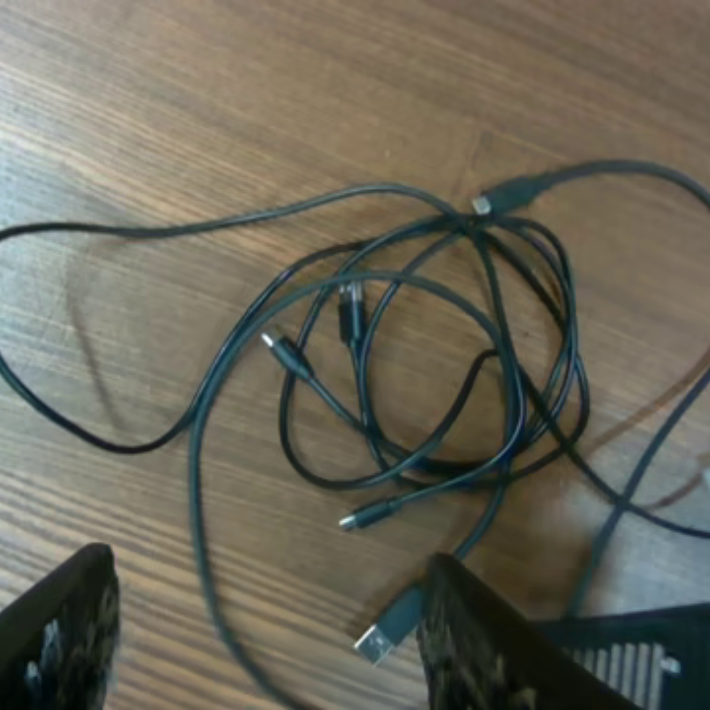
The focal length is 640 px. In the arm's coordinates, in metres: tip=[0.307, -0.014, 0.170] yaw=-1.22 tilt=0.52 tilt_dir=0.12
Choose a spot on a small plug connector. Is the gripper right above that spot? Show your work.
Small plug connector: pixel (397, 622)
Going straight down, the gripper lands at: (219, 454)
Gap right in the image ≈ 0.078 m
Gap up in the image ≈ -0.074 m
Image right, in the arm's axes = (cos(yaw), sin(yaw)) = (cos(-1.22), sin(-1.22)) = (0.344, -0.939)
Image up, in the arm's axes = (-sin(yaw), cos(yaw)) = (0.939, 0.344)
Move = gap right × image right + gap up × image up = 0.078 × (0.344, -0.939) + (-0.074) × (0.939, 0.344) = (-0.043, -0.099) m
New position = tip + move = (0.307, -0.014) + (-0.043, -0.099) = (0.264, -0.113) m
Distance to move = √((-0.043)² + (-0.099)²) = 0.108 m
Lined up (within 0.02 m)? 0.108 ≥ 0.02, so no
